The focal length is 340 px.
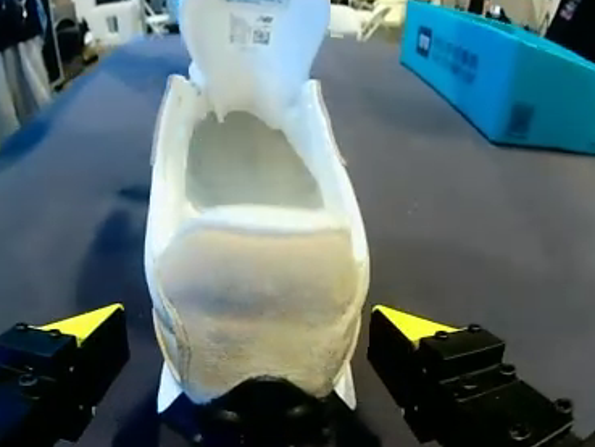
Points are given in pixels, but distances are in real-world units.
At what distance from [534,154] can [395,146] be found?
0.227 metres

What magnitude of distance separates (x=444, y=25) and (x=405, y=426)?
55.5cm

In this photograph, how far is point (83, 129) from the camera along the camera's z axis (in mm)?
337

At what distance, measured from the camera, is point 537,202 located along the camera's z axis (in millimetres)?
296

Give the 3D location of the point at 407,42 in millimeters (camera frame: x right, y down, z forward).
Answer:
(236, -358, 598)

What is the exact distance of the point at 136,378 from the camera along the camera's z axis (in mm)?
150

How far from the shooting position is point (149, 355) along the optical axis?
16.0cm

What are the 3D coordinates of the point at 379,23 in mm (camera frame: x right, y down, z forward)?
(710, -1559, 2318)

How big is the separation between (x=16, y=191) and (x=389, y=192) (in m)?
0.350

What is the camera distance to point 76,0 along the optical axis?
275.3 cm

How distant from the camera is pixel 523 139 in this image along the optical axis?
0.386m

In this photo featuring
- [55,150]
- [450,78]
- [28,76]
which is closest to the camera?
[55,150]

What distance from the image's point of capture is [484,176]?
1.059 feet

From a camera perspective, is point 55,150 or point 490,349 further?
point 55,150

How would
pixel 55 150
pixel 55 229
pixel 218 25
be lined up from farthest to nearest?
pixel 55 150, pixel 55 229, pixel 218 25

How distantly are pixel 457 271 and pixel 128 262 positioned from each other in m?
0.228

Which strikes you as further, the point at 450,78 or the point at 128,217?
the point at 450,78

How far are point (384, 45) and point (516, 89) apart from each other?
1.680 ft

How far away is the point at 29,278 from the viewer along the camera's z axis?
0.179 metres

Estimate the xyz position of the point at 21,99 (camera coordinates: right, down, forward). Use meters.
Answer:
(-1.181, -0.517, 1.034)

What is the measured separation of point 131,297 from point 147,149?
0.601 feet

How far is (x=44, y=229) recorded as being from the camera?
0.701ft

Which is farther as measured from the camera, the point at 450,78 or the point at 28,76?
the point at 28,76
